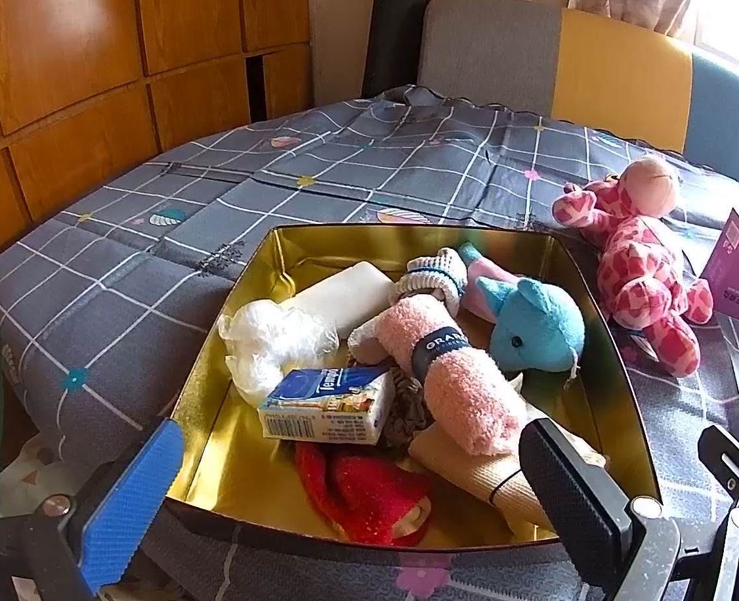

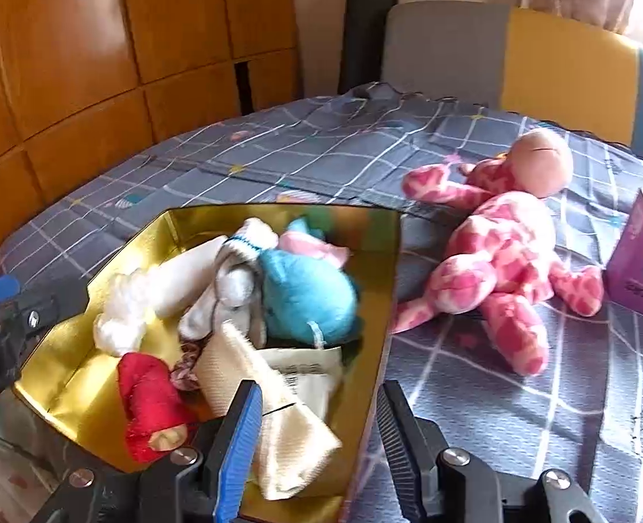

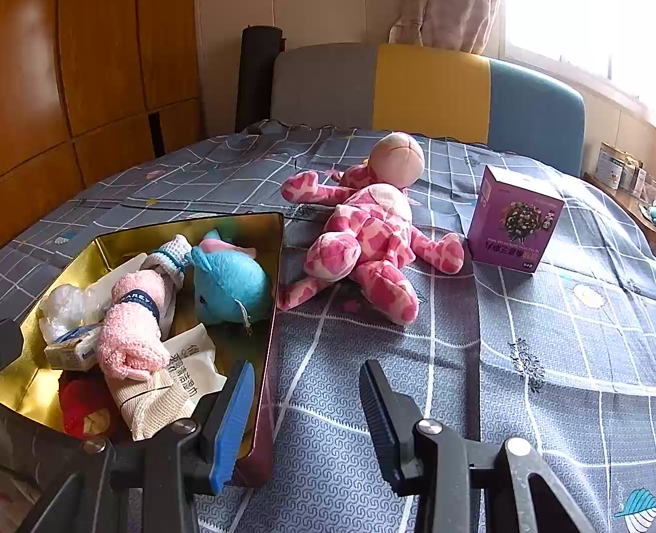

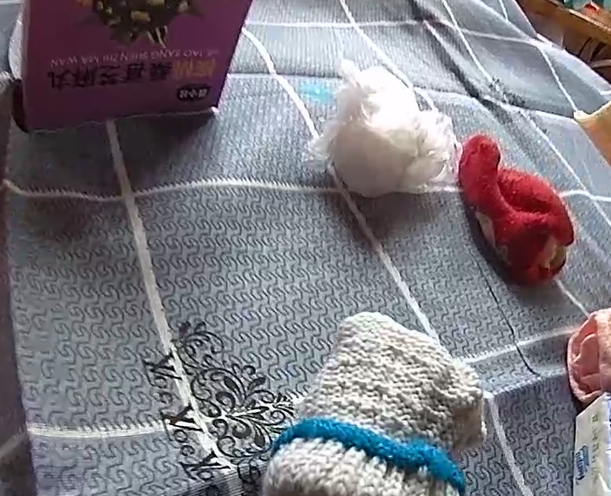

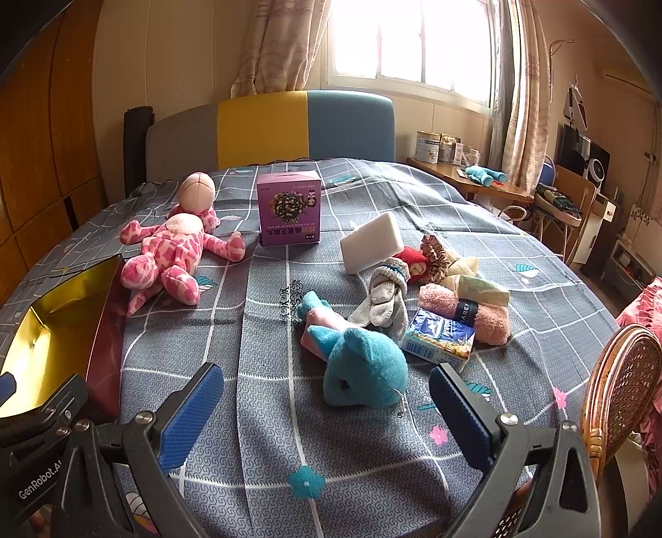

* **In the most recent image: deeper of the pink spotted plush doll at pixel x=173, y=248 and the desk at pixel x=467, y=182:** the desk
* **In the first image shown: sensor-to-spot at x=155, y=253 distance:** 433 mm
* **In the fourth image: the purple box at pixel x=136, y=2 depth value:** 210 mm
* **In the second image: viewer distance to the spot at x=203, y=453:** 73 mm
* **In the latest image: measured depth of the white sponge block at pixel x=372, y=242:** 331 mm
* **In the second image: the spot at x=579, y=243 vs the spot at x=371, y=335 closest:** the spot at x=371, y=335
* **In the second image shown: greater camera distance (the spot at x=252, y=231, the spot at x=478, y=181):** the spot at x=478, y=181
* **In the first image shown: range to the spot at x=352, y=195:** 533 mm
